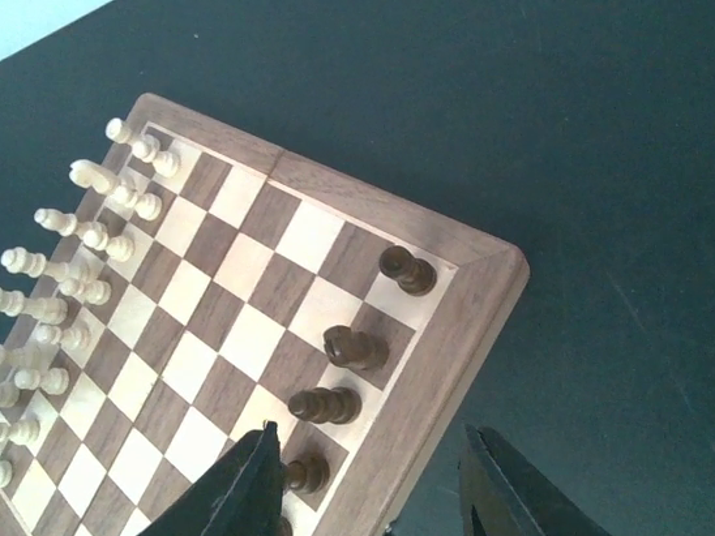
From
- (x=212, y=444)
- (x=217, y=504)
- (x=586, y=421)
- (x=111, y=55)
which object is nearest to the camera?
(x=217, y=504)

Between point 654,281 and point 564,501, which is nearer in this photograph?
point 564,501

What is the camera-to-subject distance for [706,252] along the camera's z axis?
20.6 centimetres

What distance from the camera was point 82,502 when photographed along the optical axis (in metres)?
0.281

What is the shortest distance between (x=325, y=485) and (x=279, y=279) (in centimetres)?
10.1

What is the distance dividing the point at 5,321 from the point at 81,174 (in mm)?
175

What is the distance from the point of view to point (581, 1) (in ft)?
0.849

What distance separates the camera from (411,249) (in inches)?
9.25

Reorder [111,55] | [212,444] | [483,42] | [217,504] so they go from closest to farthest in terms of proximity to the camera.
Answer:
1. [217,504]
2. [212,444]
3. [483,42]
4. [111,55]

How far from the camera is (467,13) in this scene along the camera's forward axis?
286mm

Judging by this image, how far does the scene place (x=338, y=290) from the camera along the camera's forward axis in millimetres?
246

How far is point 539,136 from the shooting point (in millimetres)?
250

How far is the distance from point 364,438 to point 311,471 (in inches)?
1.05

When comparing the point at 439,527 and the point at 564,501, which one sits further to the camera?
the point at 439,527

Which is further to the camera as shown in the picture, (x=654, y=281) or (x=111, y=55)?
(x=111, y=55)

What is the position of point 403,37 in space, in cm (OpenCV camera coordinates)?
(2.7, -13.5, 30.1)

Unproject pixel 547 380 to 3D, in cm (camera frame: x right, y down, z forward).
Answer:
(8.2, 4.9, 21.9)

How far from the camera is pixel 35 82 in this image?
18.73 inches

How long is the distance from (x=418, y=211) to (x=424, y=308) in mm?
46

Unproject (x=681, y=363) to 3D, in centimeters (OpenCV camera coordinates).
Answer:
(12.8, 3.8, 20.0)

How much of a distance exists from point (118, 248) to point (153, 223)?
0.084 ft

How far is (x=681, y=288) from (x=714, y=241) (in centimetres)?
2.3

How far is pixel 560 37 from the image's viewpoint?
259mm
